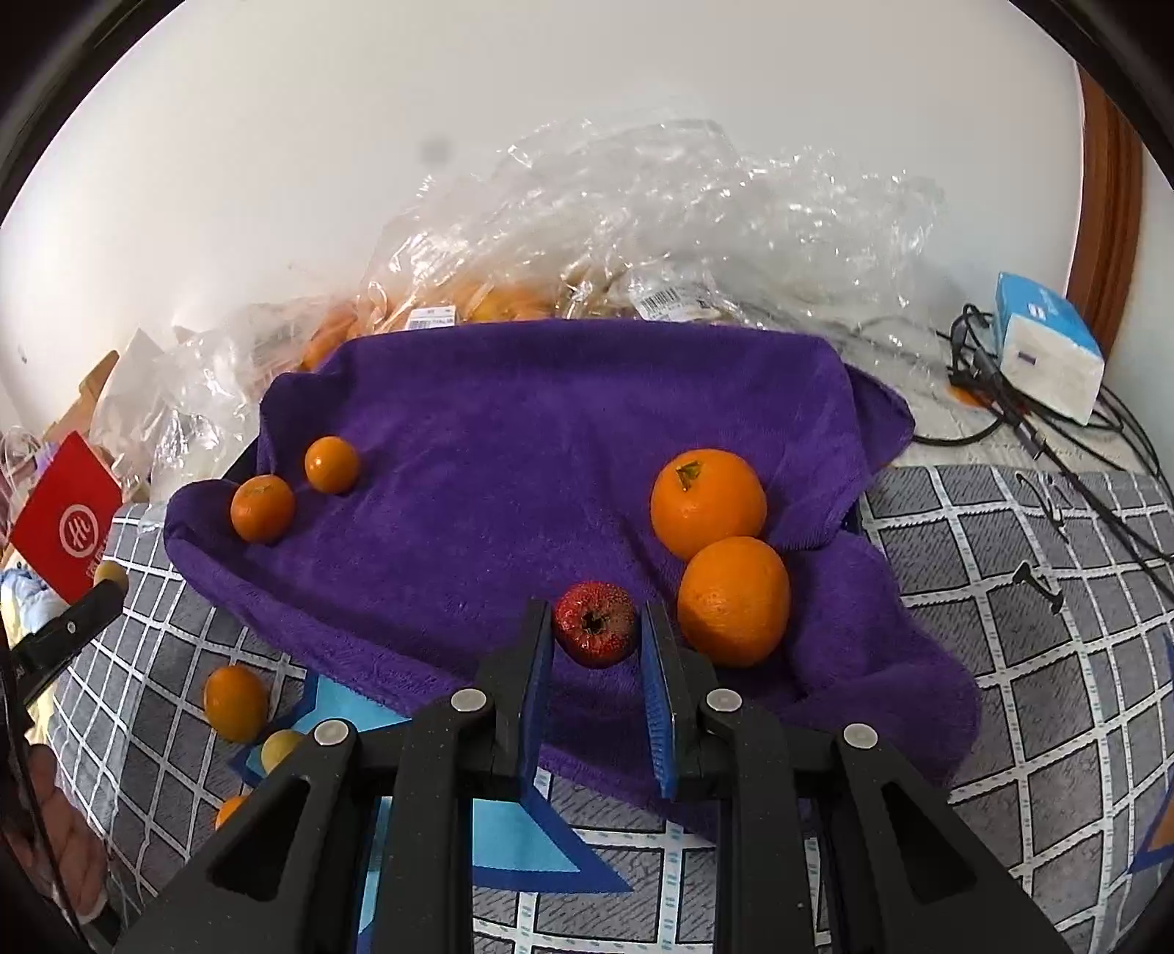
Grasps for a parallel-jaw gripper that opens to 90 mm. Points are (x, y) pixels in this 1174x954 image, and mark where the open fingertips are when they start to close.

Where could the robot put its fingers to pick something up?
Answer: [[310, 524], [380, 440]]

